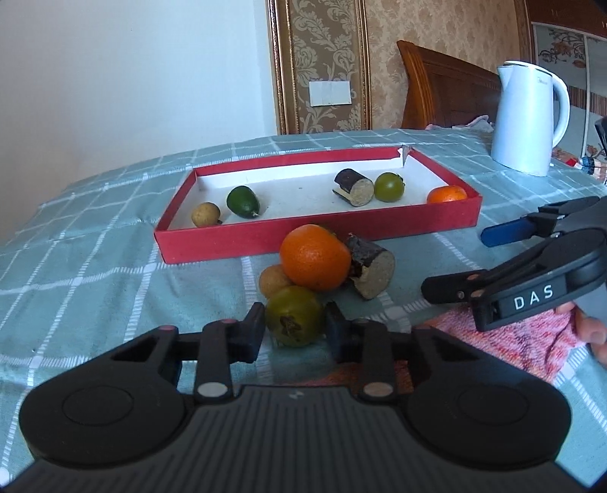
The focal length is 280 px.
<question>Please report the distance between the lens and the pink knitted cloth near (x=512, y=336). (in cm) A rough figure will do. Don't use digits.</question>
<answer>twelve centimetres</answer>
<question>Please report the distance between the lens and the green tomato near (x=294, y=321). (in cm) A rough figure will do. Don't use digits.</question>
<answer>fourteen centimetres</answer>
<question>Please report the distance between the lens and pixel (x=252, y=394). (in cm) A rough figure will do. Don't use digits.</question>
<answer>six centimetres</answer>
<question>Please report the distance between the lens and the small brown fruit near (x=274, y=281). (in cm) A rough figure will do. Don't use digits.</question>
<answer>eighteen centimetres</answer>
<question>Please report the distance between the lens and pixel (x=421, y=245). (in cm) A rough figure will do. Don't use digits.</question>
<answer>twenty-three centimetres</answer>
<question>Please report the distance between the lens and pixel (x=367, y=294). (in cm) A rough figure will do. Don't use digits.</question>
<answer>eighteen centimetres</answer>
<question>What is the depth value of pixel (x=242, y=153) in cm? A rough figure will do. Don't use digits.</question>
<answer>fifty-five centimetres</answer>
